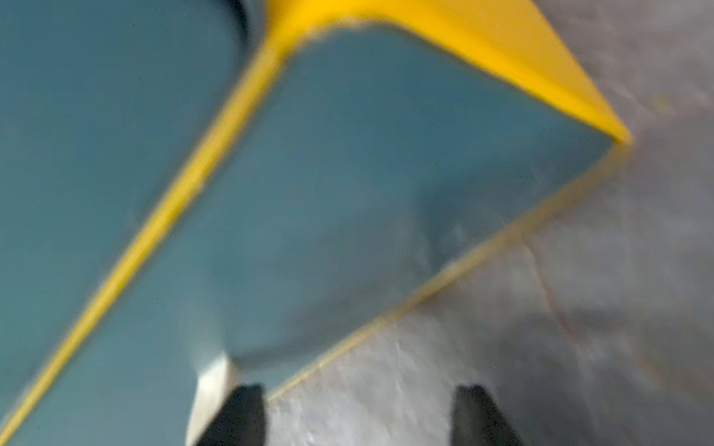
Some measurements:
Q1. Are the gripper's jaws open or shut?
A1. The gripper's jaws are open, with a gap between them.

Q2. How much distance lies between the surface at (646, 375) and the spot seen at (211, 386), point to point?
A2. 3.3 in

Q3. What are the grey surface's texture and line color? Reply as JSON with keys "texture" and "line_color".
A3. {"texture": "mottled", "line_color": "reddish-brown"}

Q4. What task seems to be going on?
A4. Unclear, perhaps approaching a teal, yellow-edged object

